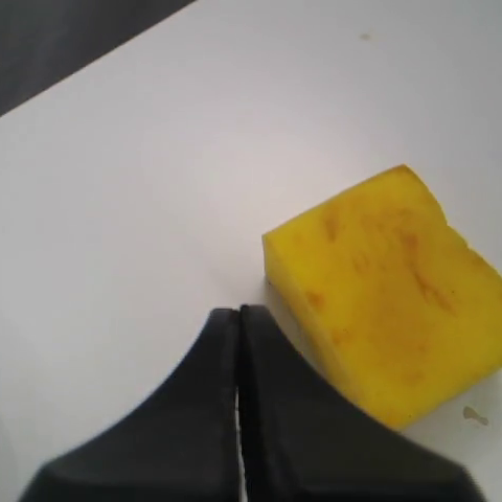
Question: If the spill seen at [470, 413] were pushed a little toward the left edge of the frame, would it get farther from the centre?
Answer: No

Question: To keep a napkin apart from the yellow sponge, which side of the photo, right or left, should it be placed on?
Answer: Left

